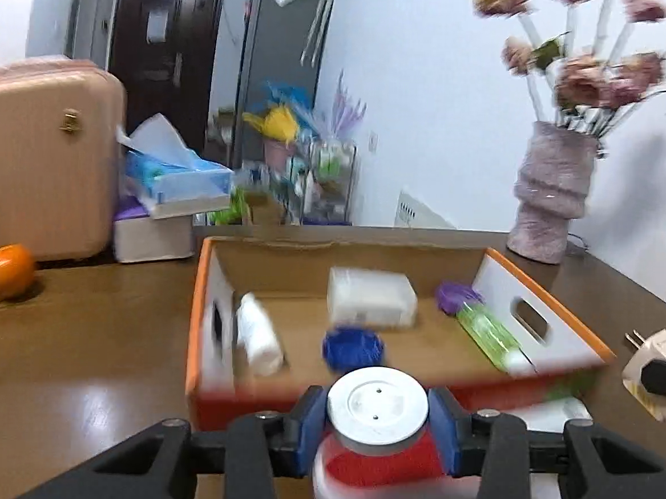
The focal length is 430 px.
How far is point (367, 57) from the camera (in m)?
1.931
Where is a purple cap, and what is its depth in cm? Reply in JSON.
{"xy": [457, 297], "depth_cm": 47.3}
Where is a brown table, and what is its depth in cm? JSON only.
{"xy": [67, 368], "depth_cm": 28.4}
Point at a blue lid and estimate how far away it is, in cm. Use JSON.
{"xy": [352, 347], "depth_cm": 36.0}
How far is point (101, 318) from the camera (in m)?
0.353
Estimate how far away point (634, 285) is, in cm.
69.7
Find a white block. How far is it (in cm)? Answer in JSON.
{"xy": [372, 296], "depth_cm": 41.0}
